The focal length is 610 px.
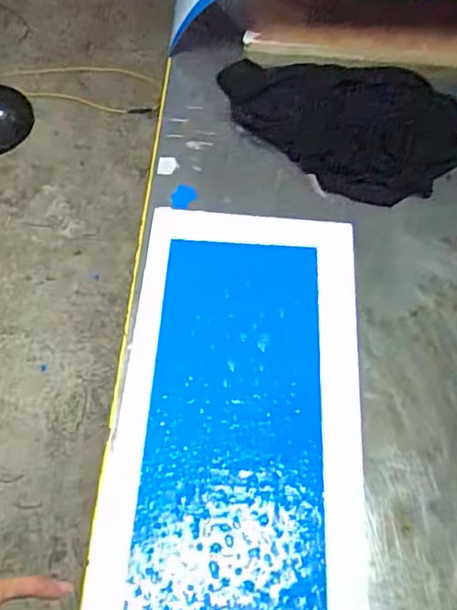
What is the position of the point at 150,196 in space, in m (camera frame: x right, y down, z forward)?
(-0.084, -0.116, 0.639)

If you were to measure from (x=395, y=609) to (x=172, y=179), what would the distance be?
17.52 inches

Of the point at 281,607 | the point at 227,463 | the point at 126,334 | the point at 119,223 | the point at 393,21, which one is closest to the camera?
the point at 281,607

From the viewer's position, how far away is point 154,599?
439 mm

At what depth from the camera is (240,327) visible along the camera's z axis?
1.814 feet

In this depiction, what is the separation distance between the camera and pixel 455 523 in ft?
1.590

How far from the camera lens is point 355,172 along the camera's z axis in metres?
0.653

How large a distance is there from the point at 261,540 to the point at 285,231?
29.4cm

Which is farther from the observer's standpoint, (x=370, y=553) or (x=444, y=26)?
(x=444, y=26)

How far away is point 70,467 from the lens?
4.023 ft

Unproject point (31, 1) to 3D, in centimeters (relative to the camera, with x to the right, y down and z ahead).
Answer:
(-61.2, -94.5, 182.1)

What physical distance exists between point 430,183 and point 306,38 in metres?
0.245

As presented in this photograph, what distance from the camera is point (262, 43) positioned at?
0.736m

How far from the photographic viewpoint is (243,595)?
44.7cm

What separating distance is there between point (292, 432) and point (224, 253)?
0.187 metres

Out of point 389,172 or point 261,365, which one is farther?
point 389,172

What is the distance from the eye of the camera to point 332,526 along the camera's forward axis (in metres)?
0.475

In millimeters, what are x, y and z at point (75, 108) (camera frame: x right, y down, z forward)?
(-456, -586, 1762)

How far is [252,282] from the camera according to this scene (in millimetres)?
577

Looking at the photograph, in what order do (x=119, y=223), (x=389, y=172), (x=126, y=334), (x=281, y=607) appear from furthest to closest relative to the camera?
1. (x=119, y=223)
2. (x=389, y=172)
3. (x=126, y=334)
4. (x=281, y=607)

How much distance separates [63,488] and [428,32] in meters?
1.016

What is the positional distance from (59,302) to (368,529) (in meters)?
1.062
